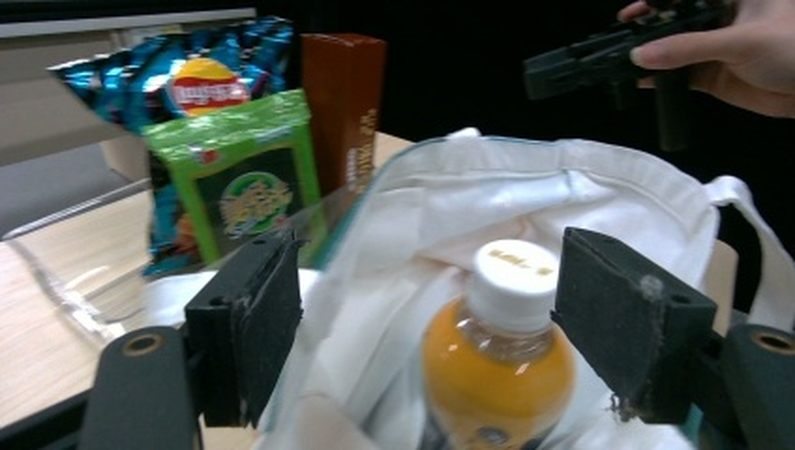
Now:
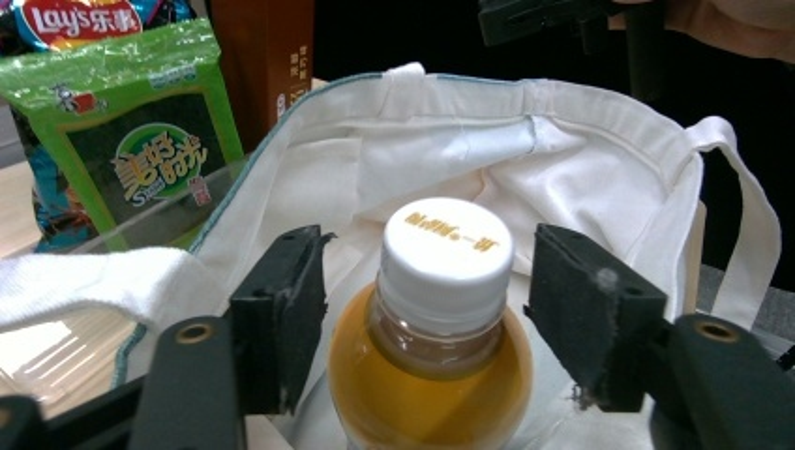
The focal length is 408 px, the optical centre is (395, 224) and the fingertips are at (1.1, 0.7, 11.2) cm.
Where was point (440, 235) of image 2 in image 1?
[512, 264]
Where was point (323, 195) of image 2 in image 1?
[390, 234]
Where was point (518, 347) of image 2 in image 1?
[564, 353]
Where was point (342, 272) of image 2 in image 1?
[399, 301]
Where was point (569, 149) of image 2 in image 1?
[601, 199]
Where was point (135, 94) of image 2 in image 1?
[245, 149]
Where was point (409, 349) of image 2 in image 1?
[488, 343]
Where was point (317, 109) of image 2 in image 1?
[396, 166]
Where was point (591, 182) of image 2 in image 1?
[622, 228]
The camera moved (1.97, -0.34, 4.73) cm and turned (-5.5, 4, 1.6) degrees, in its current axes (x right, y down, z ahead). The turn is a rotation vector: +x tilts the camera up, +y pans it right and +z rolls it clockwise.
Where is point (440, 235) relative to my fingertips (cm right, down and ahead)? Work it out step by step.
Match in image 1: (512, 264)
Lens distortion: small
Corrected for the turn = (512, 264) rotated by (5.5, -4, -1.6) degrees = (482, 222)
Shift in x = 482 − 440 = 42 px
Pixels from centre = 482 − 395 = 87 px
Depth = (focal length × move right − pixels from centre × move ahead) / shift = (408 × 1.97 − 87 × 4.73) / 42 = (803.76 − 411.51) / 42 = 392.25 / 42 = 9.3 cm
Right of the camera = (x − centre x) × depth / focal length = (440 − 395) × 9.3 / 408 = 1.0 cm
Down from the camera = (y − centre y) × depth / focal length = (235 − 224) × 9.3 / 408 = 0.3 cm
Offset = (right, down, depth) − fingertips = (1.0, 0.3, 9.3) − (1.1, 0.7, 11.2) = (-0.1, -0.4, -1.9) cm
Between the fingers? yes
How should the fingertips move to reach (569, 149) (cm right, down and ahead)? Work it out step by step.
Match in image 1: (601, 199)
Lens distortion: small
Corrected for the turn = (601, 199) rotated by (5.5, -4, -1.6) degrees = (567, 156)
Shift in y = 156 − 149 = 7 px, too small to triangulate
Estimated depth ≈ 28.4 cm
Right of the camera = (x − centre x) × depth / focal length = (569 − 395) × 28.4 / 408 = 12.1 cm
Down from the camera = (y − centre y) × depth / focal length = (149 − 224) × 28.4 / 408 = -5.2 cm
Offset = (right, down, depth) − fingertips = (12.1, -5.2, 28.4) − (1.1, 0.7, 11.2) = (11.0, -5.9, 17.2) cm
Between the fingers? no
